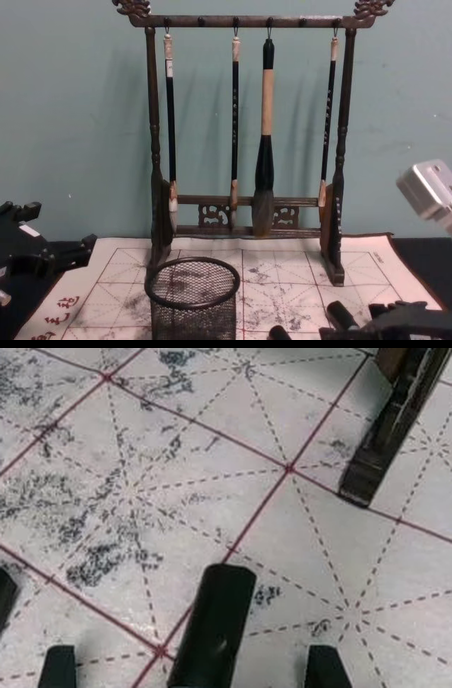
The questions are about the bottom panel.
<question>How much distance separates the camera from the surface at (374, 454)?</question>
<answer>~233 millimeters.</answer>
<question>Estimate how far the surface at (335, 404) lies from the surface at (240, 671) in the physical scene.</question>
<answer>~142 millimeters.</answer>
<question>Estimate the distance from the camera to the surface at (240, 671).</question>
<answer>~196 millimeters.</answer>
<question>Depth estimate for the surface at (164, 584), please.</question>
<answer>~212 millimeters.</answer>
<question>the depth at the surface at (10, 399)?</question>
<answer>~260 millimeters.</answer>
